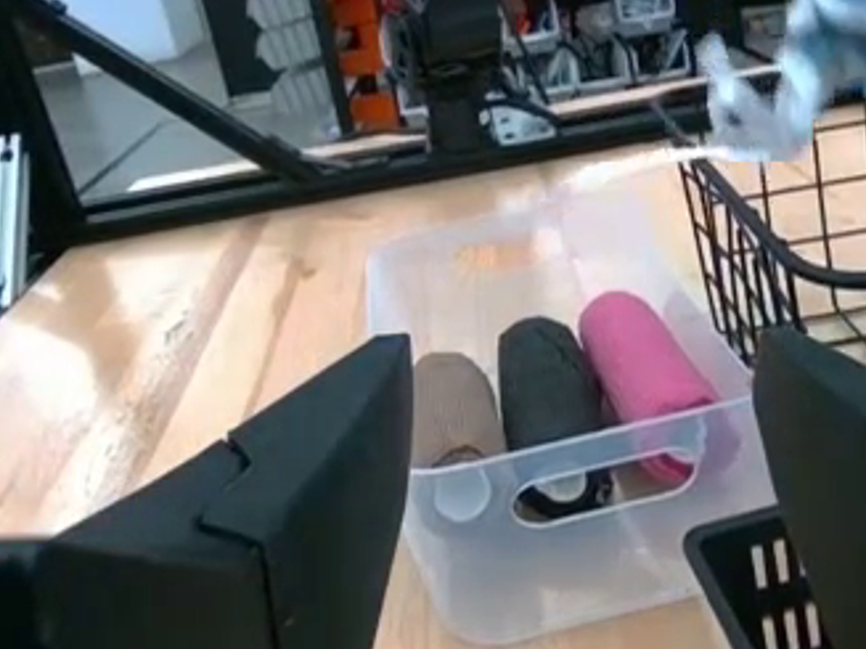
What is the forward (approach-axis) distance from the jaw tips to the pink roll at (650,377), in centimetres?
20.7 cm from the fingertips.
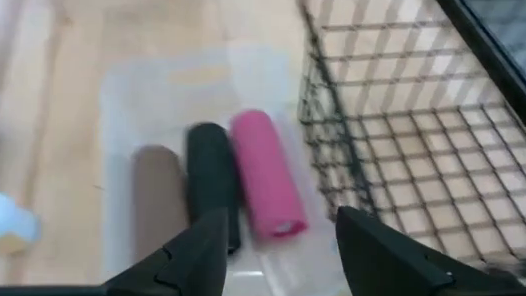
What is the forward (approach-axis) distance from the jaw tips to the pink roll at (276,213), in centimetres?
11.1 cm from the fingertips.
